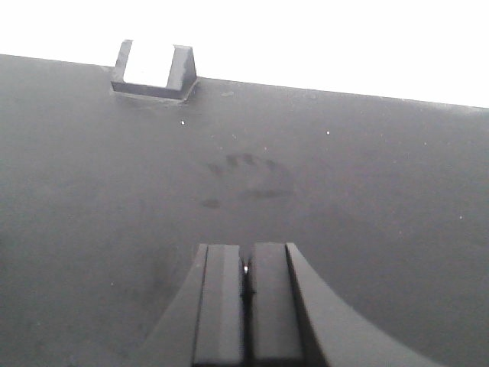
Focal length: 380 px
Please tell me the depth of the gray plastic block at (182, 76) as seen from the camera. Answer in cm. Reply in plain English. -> I'd estimate 73.6 cm.
